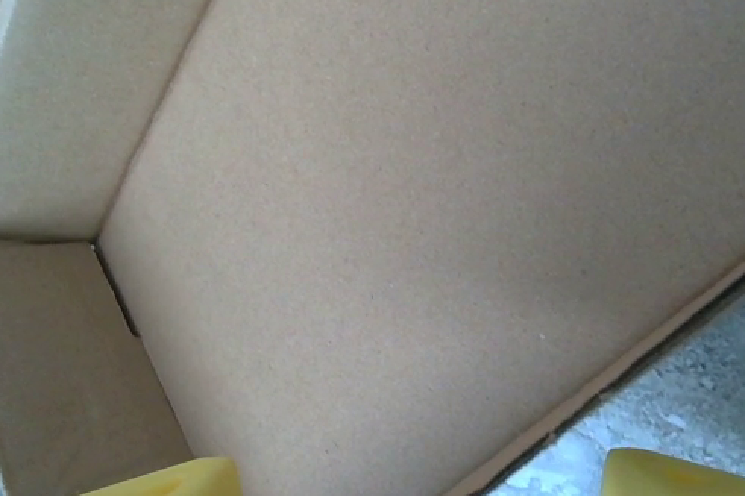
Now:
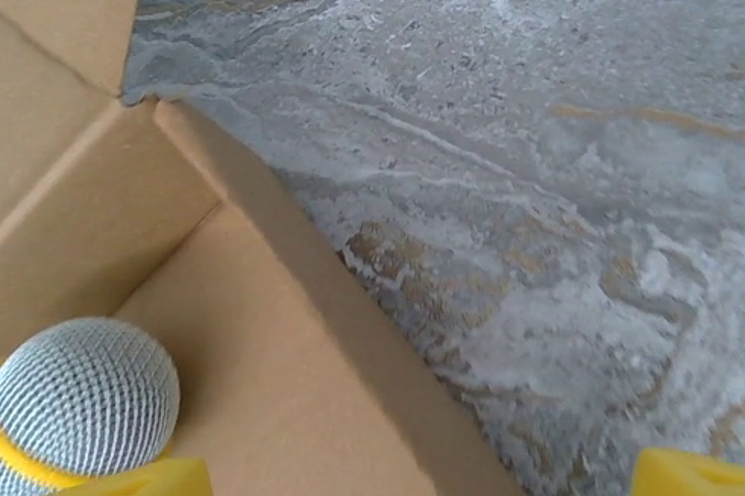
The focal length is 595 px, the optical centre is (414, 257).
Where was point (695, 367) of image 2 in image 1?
out of view
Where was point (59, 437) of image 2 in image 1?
out of view
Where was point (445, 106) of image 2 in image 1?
out of view
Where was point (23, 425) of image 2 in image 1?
out of view
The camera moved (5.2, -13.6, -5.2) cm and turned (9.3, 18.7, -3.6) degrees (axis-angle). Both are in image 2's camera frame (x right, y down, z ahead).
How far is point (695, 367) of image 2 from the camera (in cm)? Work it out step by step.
In image 1: out of view, so can't triangulate
Estimated depth ≈ 14.8 cm
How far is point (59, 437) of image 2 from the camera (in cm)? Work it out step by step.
In image 1: out of view, so can't triangulate
Estimated depth ≈ 14.8 cm
